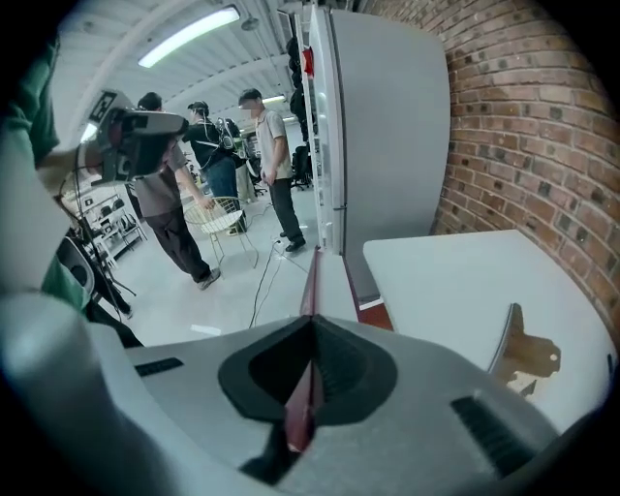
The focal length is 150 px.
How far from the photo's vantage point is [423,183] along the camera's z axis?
52.3 centimetres

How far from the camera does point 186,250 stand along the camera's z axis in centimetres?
94.4

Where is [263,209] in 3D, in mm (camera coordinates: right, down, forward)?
(-899, -626, 2680)

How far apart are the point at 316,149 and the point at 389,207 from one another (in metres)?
0.67

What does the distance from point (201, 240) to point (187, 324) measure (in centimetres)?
140.6

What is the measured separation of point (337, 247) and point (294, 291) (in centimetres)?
59.6

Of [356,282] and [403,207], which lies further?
[356,282]

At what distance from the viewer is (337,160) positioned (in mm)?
479

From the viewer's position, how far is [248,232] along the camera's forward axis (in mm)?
1952

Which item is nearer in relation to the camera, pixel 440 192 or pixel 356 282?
pixel 440 192

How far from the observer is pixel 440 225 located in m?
0.64

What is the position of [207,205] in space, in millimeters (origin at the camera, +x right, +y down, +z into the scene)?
(-713, -253, 870)

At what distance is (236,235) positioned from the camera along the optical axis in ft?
6.29

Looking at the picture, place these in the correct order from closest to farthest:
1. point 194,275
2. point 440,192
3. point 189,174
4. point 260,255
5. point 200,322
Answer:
point 440,192 → point 189,174 → point 200,322 → point 194,275 → point 260,255

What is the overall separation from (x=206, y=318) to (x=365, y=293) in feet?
3.93

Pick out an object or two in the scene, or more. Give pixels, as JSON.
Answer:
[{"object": "booklet", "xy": [310, 292]}]

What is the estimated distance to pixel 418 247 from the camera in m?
0.25

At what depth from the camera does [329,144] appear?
1.490 ft
